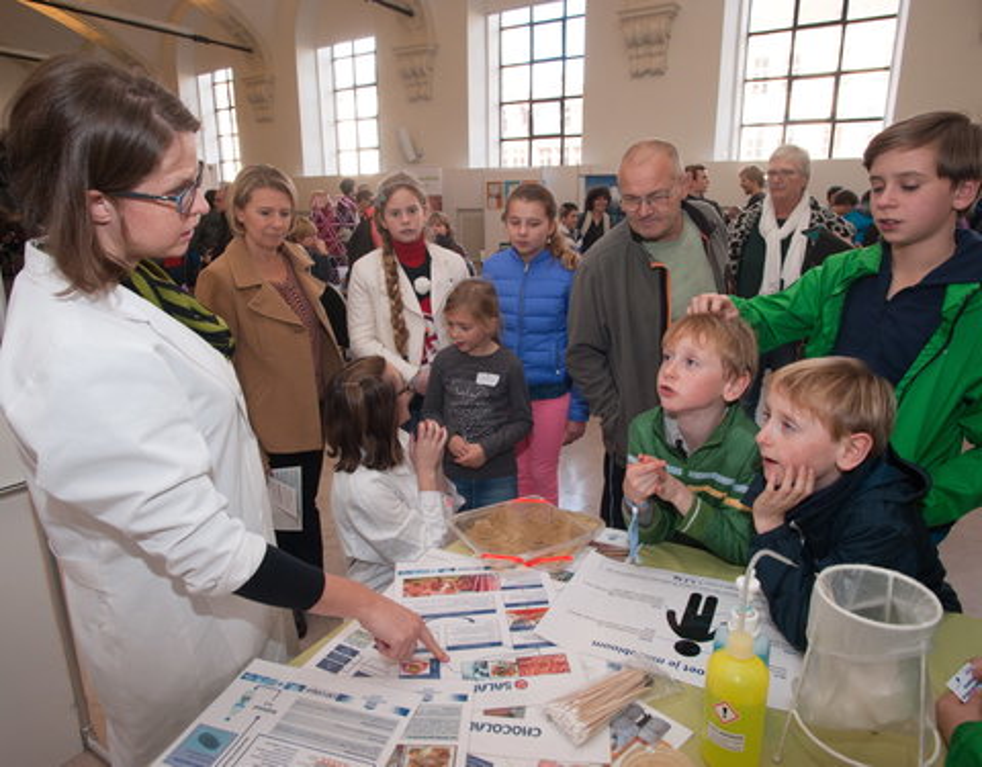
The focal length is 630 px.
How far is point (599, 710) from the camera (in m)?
0.966
